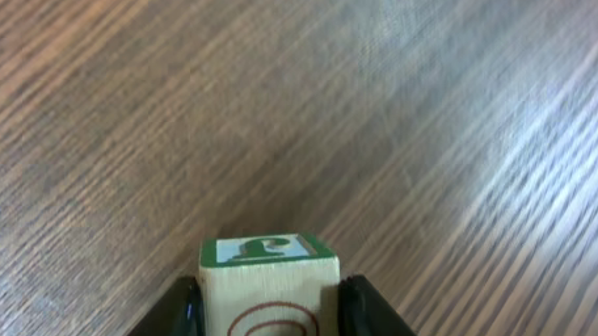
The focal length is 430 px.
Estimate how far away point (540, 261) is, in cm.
14.5
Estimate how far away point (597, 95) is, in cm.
15.4
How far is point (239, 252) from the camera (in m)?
0.095
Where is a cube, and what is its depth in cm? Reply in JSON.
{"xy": [269, 277], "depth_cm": 8.5}
